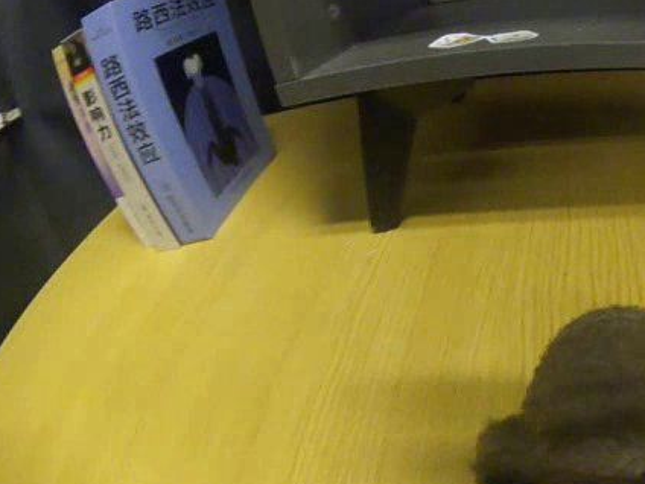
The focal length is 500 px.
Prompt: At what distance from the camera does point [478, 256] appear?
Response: Around 10.7 inches.

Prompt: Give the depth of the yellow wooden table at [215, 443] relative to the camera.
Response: That's 9.3 inches.

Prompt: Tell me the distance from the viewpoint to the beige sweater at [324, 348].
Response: There isn't a beige sweater in this view.

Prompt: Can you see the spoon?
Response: no

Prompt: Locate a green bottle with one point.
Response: I can't tell, because I don't see any green bottle.

